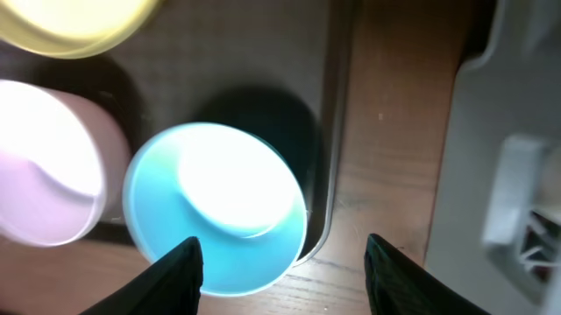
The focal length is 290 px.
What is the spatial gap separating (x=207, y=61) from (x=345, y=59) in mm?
96

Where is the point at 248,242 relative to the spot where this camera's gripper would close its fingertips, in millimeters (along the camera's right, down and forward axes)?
(-23, 34, 129)

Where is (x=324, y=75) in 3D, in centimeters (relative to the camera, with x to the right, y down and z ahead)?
(3.1, -5.4, 19.0)

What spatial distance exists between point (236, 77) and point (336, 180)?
0.340 feet

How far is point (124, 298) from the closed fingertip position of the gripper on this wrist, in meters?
0.048

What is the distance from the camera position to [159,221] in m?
0.205

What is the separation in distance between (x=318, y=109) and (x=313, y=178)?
5.0 cm

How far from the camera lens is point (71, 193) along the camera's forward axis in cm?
24.2

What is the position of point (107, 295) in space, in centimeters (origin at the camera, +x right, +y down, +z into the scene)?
(-16.6, 13.6, 27.5)

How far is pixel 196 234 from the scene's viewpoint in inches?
8.89

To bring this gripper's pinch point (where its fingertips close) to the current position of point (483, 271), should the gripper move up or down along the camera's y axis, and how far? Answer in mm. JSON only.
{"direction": "down", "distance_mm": 26}

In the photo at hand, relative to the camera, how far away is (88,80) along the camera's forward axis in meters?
0.219

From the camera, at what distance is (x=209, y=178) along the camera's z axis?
219mm

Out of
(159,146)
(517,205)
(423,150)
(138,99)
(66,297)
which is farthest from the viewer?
(66,297)

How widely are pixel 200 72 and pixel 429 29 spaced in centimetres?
15.4

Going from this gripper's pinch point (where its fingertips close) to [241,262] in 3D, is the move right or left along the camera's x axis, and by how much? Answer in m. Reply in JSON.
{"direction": "left", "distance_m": 0.027}

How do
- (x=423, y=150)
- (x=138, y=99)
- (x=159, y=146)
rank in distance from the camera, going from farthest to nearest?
(x=138, y=99)
(x=423, y=150)
(x=159, y=146)

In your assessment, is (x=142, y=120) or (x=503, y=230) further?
(x=142, y=120)

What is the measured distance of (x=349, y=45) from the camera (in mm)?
185

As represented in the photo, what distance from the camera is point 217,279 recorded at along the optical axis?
0.203 meters

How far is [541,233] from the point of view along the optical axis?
4.82 inches

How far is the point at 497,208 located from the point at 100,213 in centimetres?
25.0

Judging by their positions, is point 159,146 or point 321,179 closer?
point 159,146

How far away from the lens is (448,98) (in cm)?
18.4

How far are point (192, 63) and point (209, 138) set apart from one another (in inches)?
2.20

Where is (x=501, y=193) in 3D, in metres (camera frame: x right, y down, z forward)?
(0.109, 0.018, 0.138)

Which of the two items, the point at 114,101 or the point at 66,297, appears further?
the point at 66,297
